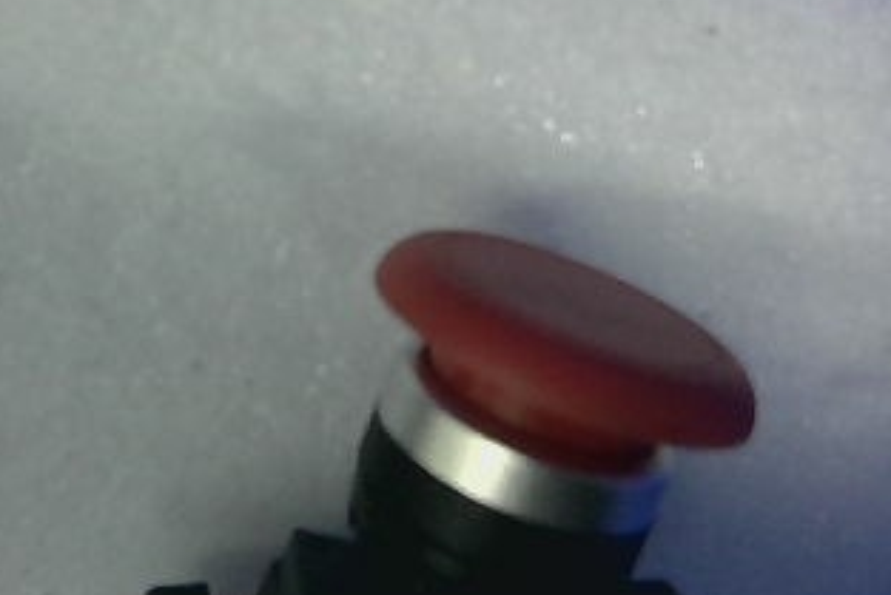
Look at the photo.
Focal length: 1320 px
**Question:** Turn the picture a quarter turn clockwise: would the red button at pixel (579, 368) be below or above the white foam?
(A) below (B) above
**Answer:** (A)

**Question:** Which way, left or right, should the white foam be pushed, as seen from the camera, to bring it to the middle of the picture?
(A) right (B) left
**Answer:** (A)

